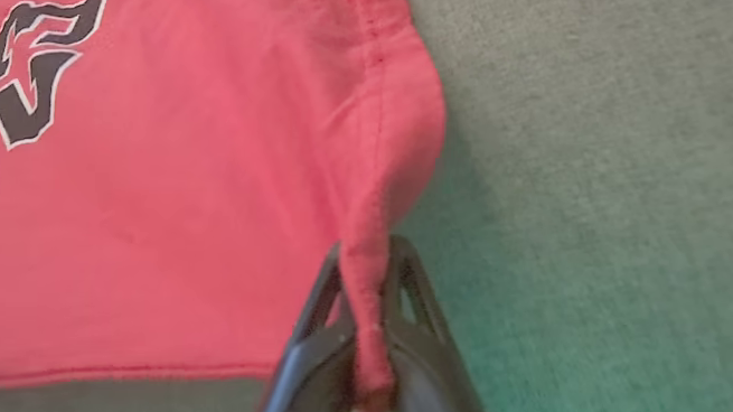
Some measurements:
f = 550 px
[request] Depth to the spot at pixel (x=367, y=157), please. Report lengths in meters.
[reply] 0.129 meters
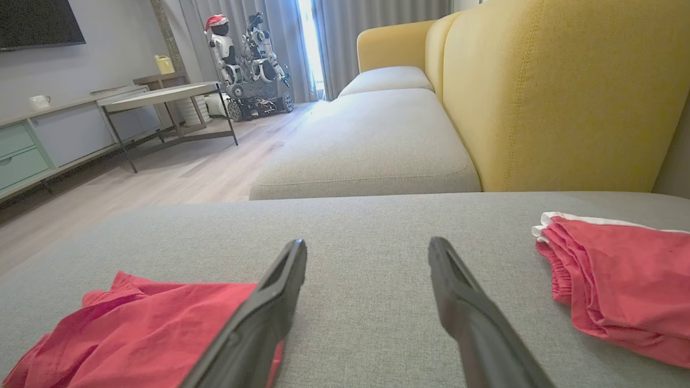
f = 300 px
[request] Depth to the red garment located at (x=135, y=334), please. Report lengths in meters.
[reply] 0.252 meters
